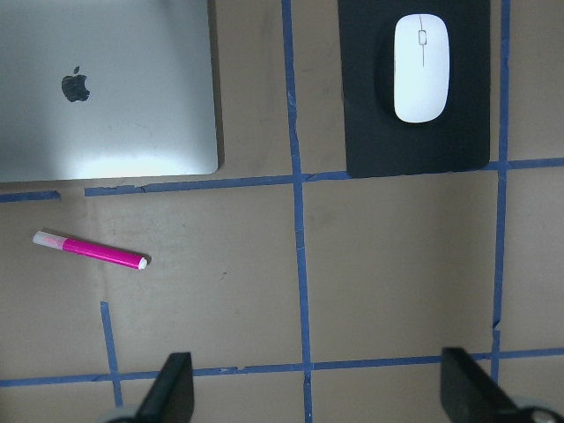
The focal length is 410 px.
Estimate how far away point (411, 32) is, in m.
0.43
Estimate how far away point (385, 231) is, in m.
0.49
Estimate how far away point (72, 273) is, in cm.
50.1
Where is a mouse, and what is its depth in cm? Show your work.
Location: (422, 66)
Edge pixels: (394, 68), (450, 69)
Apparent size = √((450 - 394)² + (69 - 68)²) = 56 px
Actual size ≈ 5.9 cm
Distance = focal length · actual size / apparent size = 410 · 5.9 / 56 = 43.2 cm
